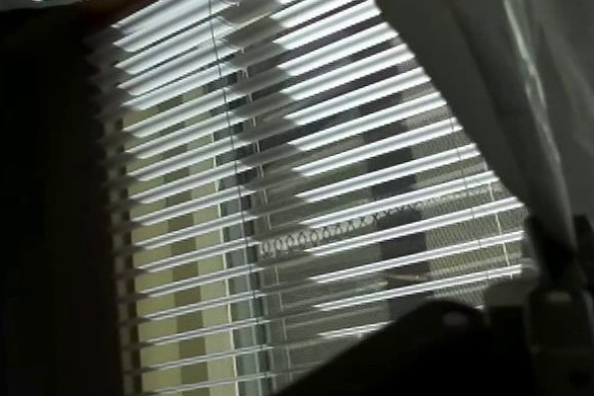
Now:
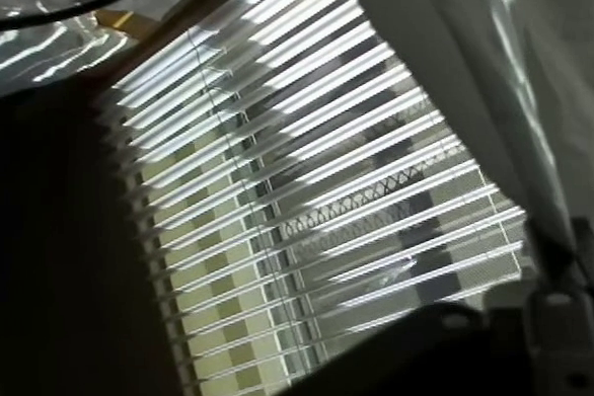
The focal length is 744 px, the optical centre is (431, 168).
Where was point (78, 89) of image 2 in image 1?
[76, 23]
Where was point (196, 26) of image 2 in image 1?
out of view
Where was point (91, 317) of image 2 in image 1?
[38, 263]
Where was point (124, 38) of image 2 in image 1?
out of view
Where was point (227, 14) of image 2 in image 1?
out of view
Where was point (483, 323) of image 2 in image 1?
on the gripper
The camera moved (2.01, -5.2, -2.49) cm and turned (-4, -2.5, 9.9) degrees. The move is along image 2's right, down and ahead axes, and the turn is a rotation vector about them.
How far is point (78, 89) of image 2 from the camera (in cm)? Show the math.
In image 1: (76, 23)
Lens distortion: small
Corrected for the turn = (76, 23) rotated by (4, 2.5, -9.9) degrees = (87, 33)
Parallax in y = 33 - 89 = -56 px
Pixels from centre = 33 - 168 = -135 px
Depth = (focal length * move down - pixels from centre * move ahead) / parallax = (744 * (-5.2) - (-135) * (-2.49)) / (-56) = (-3868.8 - 336.15) / (-56) = -4204.95 / (-56) = 75.1 cm
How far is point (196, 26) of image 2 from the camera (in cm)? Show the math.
In image 1: out of view, so can't triangulate
Depth by eye ~ 66.3 cm
